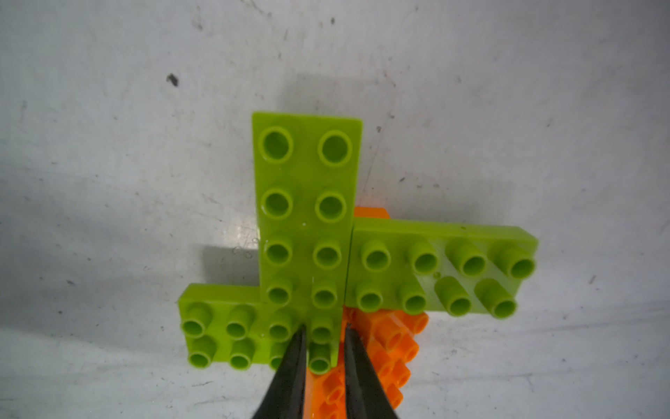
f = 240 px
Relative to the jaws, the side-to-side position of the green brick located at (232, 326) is 39 millimeters to the left.
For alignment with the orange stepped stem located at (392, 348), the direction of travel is right.
